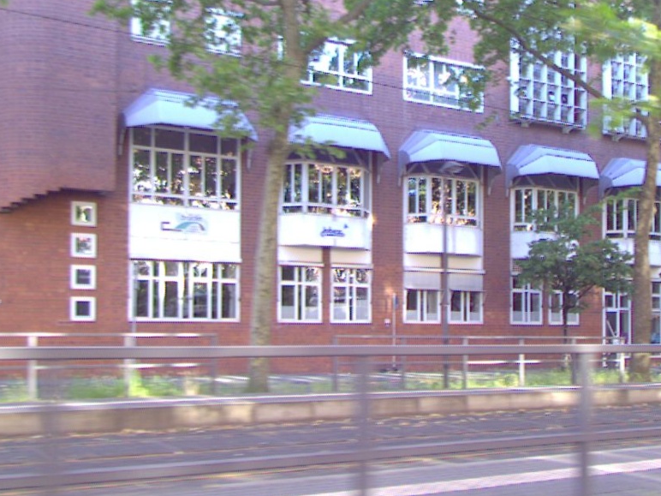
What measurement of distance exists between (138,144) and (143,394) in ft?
73.0

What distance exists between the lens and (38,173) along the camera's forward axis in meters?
26.7

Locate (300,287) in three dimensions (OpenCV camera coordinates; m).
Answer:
(-1.09, 1.45, 31.82)

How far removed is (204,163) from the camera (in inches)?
1370

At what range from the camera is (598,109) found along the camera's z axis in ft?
22.5

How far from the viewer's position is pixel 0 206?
27.1 meters

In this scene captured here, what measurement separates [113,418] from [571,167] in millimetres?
28390

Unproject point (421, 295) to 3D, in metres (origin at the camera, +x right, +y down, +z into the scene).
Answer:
(3.75, 1.88, 34.34)

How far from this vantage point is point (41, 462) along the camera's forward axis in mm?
8596

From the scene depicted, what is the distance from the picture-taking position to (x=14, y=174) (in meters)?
26.6

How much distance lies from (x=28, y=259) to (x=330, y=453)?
20.7 m

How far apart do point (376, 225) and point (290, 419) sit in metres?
21.3

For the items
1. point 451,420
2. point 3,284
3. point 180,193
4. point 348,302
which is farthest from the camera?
point 348,302

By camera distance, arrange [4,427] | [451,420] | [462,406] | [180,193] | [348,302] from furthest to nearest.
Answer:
[348,302]
[180,193]
[462,406]
[451,420]
[4,427]

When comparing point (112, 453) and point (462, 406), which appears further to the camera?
point (462, 406)

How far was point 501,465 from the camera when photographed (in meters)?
6.26

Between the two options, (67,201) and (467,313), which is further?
(467,313)

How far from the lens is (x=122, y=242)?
28.8 metres

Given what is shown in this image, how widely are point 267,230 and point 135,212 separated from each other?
14382 millimetres

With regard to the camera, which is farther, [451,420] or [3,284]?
[3,284]

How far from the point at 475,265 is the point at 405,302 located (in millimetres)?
3594

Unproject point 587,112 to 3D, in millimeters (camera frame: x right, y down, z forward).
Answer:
(2110, -1057, 6946)

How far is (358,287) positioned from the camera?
34.4 meters
